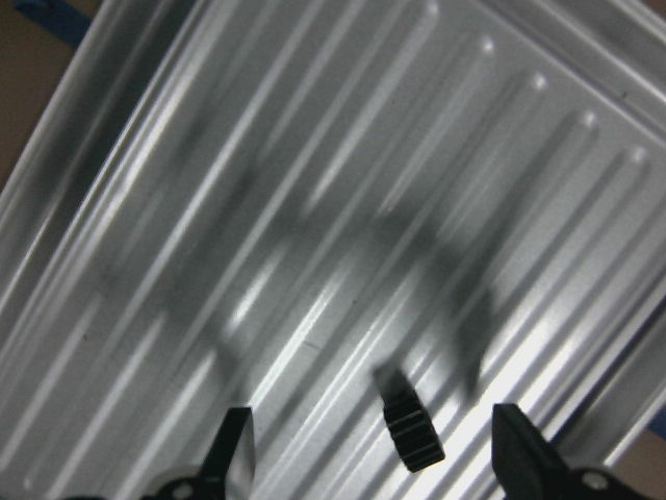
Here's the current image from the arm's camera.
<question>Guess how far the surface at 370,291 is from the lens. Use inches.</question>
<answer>6.1 inches.</answer>
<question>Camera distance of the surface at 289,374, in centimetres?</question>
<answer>15.8 centimetres.</answer>
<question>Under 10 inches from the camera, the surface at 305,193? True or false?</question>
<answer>True.</answer>
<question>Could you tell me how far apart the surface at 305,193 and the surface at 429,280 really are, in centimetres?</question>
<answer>4.8 centimetres.</answer>
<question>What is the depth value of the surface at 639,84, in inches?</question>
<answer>5.6 inches.</answer>
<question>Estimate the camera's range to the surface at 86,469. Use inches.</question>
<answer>6.4 inches.</answer>
